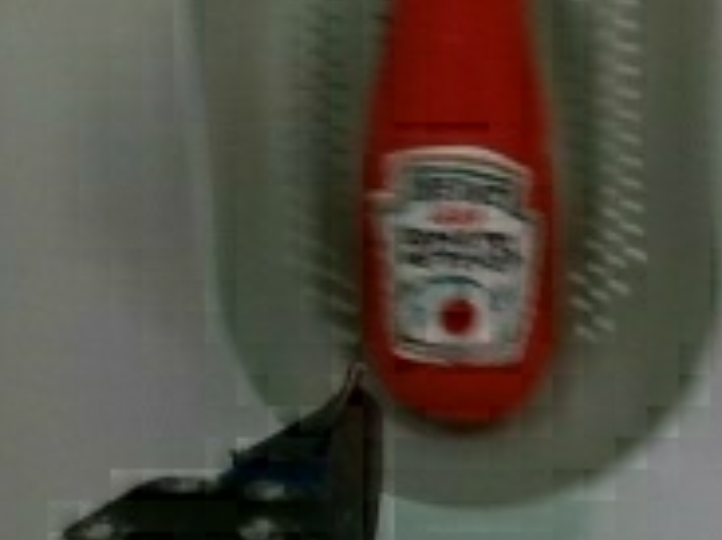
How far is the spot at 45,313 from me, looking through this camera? Along the camera's viewing axis, the spot at 45,313 is 0.448 metres out.
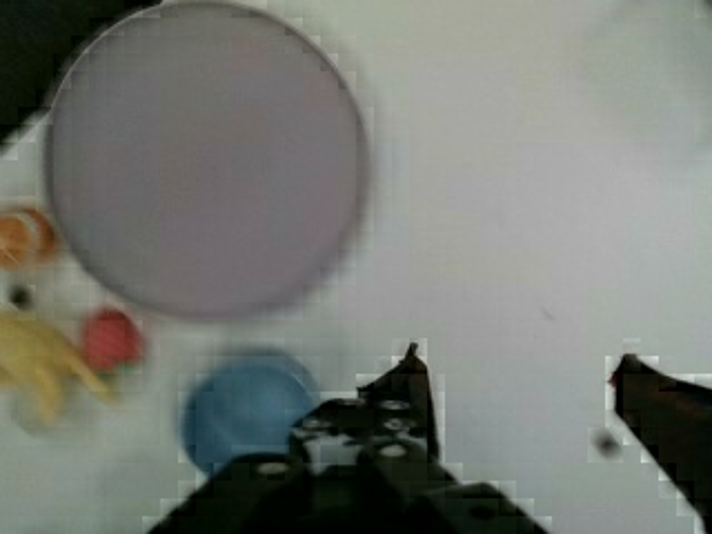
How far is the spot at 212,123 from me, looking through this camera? Along the camera's viewing axis, the spot at 212,123 is 0.529 metres out.
